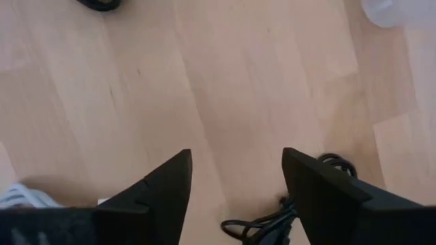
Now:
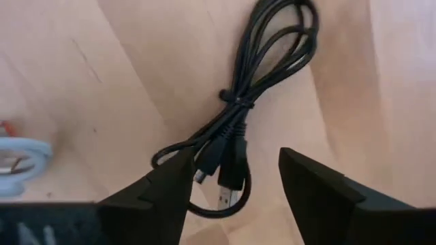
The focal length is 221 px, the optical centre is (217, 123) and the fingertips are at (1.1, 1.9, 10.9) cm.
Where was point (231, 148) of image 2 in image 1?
[280, 241]
